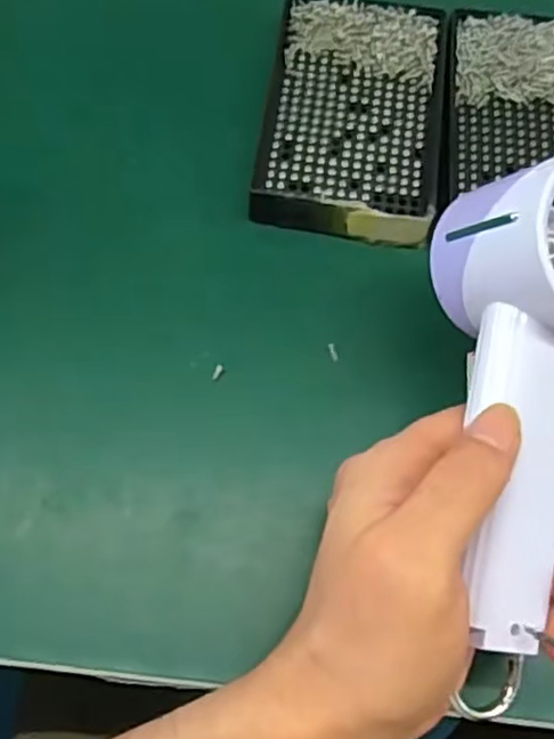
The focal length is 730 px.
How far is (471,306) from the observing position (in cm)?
27.3

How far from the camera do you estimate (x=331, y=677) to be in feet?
0.73

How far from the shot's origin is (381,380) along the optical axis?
0.33 metres

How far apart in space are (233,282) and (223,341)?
0.03 metres

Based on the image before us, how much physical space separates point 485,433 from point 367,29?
0.836ft

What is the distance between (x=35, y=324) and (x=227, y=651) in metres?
0.17

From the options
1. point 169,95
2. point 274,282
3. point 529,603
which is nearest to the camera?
point 529,603

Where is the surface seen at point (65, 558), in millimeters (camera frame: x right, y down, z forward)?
(-86, 77, 297)

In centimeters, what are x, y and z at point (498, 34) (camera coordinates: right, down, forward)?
(11.8, -17.7, 39.0)

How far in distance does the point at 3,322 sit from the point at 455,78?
259 mm

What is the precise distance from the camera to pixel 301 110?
1.231 ft

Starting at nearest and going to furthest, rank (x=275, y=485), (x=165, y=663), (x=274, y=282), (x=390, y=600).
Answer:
(x=390, y=600)
(x=165, y=663)
(x=275, y=485)
(x=274, y=282)

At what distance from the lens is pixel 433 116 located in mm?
367

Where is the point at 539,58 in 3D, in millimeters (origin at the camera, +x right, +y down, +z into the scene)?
(138, -164, 387)

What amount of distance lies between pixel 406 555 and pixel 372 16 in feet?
1.00

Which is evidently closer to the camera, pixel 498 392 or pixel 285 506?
pixel 498 392

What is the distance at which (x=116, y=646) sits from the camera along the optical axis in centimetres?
28.4

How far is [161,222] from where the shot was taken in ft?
1.20

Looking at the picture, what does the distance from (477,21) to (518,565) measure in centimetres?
29.3

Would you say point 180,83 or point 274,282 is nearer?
point 274,282

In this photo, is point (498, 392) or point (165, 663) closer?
point (498, 392)

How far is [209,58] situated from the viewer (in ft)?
1.33

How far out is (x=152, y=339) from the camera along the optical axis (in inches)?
13.28
